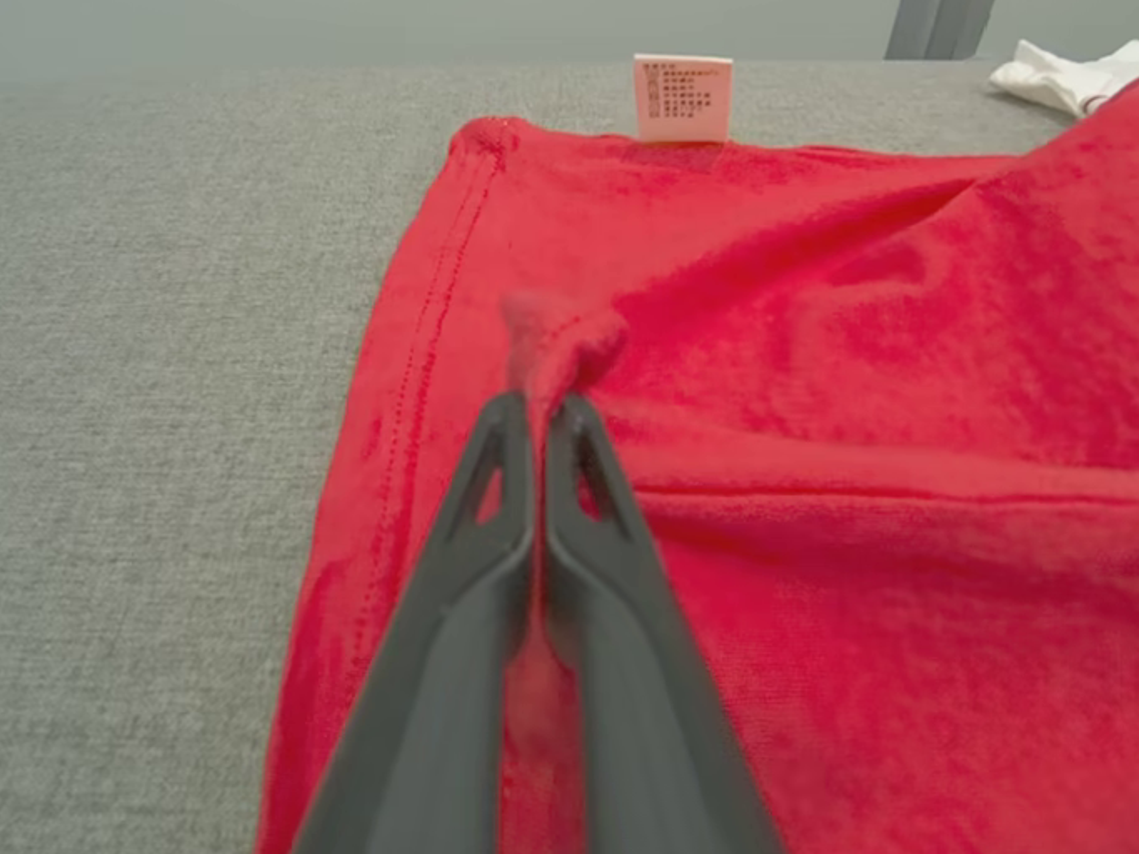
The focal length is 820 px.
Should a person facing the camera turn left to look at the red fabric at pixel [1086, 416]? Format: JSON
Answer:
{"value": "yes"}
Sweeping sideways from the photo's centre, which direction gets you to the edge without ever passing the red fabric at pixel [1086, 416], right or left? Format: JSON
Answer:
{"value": "left"}
